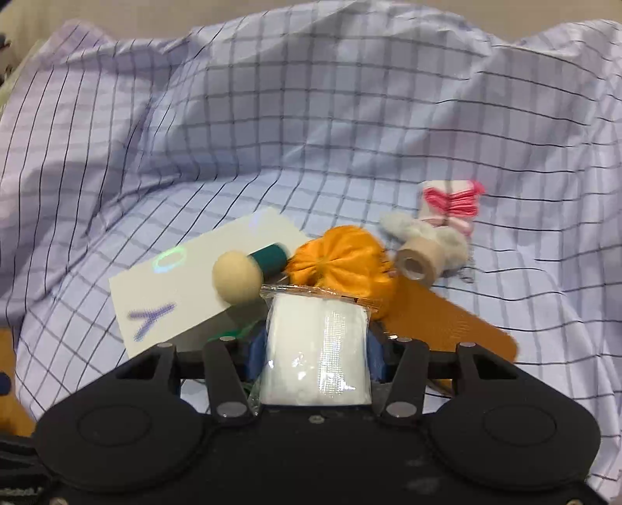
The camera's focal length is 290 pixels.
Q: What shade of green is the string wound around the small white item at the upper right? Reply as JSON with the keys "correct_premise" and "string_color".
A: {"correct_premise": false, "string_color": "pink"}
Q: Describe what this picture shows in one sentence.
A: A black gripper is in front of a plastic-wrapped white bundle, with an orange gathered fabric item, a pale card and other small things lying behind it on a checked cloth.
Q: camera to the white box at (202, 279) distance pls
No need to be exact.
A: 215 mm
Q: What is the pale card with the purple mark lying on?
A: It is lying on the white cloth with dark grid lines.
